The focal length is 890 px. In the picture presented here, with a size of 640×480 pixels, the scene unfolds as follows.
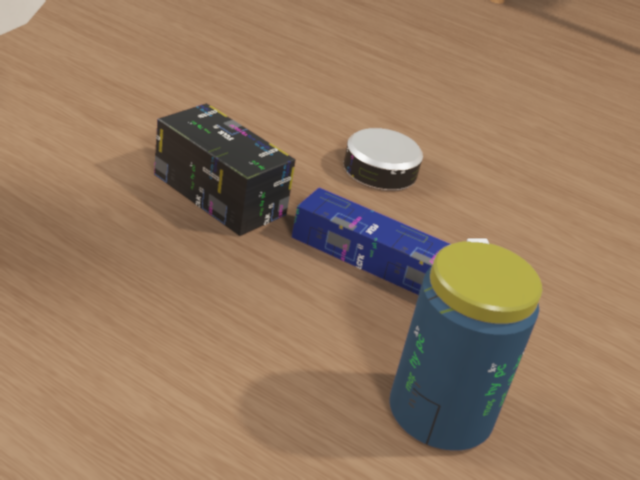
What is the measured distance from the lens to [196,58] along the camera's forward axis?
1.169m

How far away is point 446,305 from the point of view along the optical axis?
617 mm

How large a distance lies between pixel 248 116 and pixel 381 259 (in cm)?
31.7

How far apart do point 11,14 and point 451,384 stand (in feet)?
1.431

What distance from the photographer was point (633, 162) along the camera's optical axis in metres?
1.128

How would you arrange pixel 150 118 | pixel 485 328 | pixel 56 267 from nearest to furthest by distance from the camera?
pixel 485 328 < pixel 56 267 < pixel 150 118

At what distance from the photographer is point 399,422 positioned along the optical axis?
0.688 m

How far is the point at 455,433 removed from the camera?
66.5 cm

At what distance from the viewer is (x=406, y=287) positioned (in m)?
0.836

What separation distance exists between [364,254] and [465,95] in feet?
1.480

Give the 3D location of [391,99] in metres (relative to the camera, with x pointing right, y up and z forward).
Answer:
(0.094, 0.184, 1.163)

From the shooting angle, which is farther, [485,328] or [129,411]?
[129,411]

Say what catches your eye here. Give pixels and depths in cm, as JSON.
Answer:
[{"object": "jar", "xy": [464, 344], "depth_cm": 61.6}, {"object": "box", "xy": [223, 168], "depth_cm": 84.4}]

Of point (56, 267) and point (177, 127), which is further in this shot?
point (177, 127)

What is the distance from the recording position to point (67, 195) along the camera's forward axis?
2.869 feet

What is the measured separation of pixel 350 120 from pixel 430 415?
51.9 cm

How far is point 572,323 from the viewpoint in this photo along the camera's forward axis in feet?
2.748

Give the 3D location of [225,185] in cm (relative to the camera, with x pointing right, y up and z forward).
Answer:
(-9.0, 5.2, 85.1)
